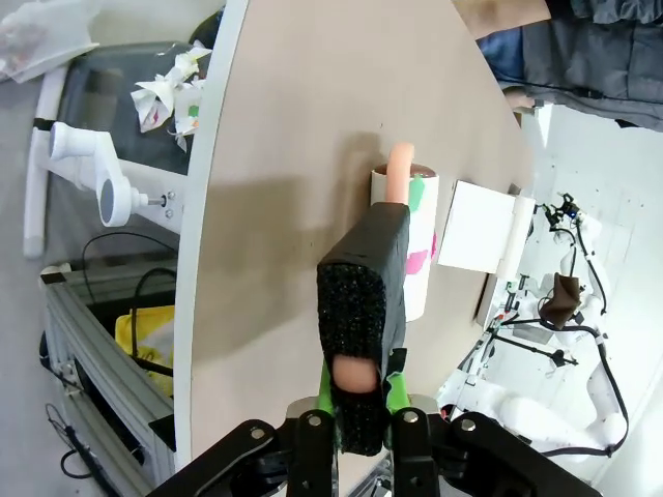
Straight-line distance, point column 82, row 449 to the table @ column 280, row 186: 0.83 m.
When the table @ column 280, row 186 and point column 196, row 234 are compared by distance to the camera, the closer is point column 196, row 234.
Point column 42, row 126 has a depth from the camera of 0.65 m.
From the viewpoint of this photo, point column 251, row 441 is 0.09 m away.
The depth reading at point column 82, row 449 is 0.62 m.
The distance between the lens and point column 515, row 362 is 3.59 m.
